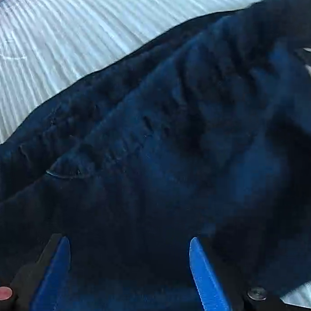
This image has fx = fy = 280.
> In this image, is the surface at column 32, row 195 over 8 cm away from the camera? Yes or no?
Yes.
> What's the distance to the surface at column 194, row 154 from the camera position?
16.4 cm.
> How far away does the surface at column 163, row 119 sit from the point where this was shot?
17.2 cm.
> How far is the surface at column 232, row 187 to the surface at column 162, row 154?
4.7 cm.
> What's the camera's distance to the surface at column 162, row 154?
16.9 cm.
